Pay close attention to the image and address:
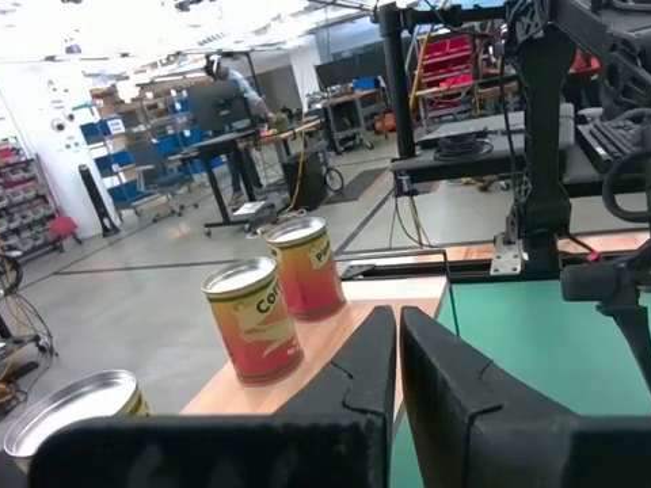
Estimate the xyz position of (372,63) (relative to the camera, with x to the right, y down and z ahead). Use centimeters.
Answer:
(61.3, -234.6, 567.7)

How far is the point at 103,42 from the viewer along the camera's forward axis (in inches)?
214.96

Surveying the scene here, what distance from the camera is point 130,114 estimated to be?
221.21 inches

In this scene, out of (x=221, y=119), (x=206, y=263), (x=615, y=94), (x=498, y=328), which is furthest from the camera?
(x=221, y=119)

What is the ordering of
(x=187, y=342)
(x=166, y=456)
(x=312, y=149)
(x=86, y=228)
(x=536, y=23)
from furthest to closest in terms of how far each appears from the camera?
(x=86, y=228), (x=312, y=149), (x=187, y=342), (x=536, y=23), (x=166, y=456)

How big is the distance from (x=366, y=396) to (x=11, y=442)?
26.6 centimetres

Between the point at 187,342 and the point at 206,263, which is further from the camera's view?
the point at 206,263

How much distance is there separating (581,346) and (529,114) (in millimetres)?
316

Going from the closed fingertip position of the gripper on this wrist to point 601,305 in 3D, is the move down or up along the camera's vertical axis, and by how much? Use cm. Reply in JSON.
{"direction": "down", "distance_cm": 2.5}

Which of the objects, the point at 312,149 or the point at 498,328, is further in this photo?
the point at 312,149

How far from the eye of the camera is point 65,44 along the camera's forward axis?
527.3 centimetres

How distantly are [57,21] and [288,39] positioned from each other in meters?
2.585

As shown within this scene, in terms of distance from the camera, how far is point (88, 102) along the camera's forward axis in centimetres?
543.5

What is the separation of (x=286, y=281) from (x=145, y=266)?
4.070 metres

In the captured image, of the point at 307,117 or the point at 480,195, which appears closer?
the point at 480,195

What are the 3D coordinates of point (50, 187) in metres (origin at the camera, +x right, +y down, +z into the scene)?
(-3.169, -0.650, 5.289)

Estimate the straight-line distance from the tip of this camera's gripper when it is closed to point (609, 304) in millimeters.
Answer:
274

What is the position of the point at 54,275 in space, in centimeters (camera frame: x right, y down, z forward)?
(-274.4, 32.6, 463.9)

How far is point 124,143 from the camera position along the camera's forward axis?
556.5 centimetres

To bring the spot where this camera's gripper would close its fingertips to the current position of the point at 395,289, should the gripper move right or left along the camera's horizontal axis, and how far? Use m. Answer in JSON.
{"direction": "right", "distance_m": 0.063}

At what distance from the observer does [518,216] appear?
2.297ft

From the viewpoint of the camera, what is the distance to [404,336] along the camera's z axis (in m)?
0.089

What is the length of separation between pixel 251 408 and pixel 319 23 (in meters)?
5.937

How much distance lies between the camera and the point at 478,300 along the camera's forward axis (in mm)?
700

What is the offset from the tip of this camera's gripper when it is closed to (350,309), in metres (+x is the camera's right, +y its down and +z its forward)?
(0.011, 0.053, 0.380)

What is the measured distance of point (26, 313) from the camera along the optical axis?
331.0 cm

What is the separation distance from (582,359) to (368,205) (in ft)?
12.683
